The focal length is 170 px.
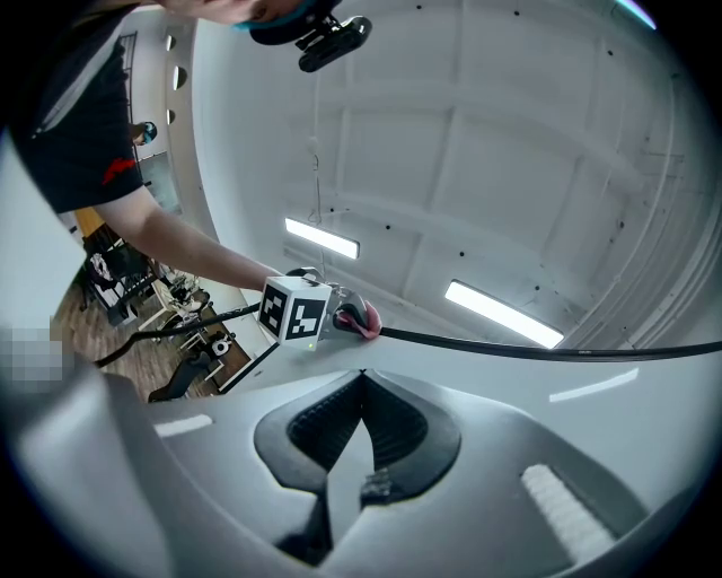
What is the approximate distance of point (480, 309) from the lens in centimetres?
127.3

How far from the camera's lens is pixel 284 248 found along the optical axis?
3.687 meters

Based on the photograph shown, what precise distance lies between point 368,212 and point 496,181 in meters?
1.652

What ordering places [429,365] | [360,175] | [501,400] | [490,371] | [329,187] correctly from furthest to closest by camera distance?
[329,187], [360,175], [429,365], [490,371], [501,400]

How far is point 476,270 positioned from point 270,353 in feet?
7.468

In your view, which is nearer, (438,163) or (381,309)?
(438,163)

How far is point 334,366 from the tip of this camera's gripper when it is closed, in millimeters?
211

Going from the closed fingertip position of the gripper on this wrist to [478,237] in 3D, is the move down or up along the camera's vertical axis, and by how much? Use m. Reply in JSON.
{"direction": "up", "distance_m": 0.633}

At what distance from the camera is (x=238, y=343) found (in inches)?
168.22

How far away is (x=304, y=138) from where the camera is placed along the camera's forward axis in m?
2.178

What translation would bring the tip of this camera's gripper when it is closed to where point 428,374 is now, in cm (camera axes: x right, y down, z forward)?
(10.3, 7.3, 11.8)

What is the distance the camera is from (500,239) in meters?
1.562

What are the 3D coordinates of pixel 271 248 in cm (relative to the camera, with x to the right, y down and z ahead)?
(-196.3, -84.7, 338.2)

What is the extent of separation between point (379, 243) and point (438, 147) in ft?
4.839

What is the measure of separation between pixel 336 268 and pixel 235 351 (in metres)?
4.124

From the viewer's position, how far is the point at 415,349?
27.3 cm

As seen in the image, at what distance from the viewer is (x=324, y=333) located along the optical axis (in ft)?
0.869

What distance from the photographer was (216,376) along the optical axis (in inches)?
146.71

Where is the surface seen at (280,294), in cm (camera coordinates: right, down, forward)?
(-9.3, 0.7, 18.2)

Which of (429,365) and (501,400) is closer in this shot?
(501,400)

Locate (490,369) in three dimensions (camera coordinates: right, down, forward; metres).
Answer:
(0.178, 0.114, 0.191)

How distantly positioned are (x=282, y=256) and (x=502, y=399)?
4221 millimetres

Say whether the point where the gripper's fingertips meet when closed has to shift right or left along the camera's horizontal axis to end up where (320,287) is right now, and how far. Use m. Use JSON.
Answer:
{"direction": "left", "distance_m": 0.044}

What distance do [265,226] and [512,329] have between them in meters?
4.045

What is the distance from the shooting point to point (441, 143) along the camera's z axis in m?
1.424

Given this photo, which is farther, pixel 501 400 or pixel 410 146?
pixel 410 146

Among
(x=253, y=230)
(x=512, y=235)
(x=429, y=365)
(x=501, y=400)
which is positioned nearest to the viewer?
(x=501, y=400)
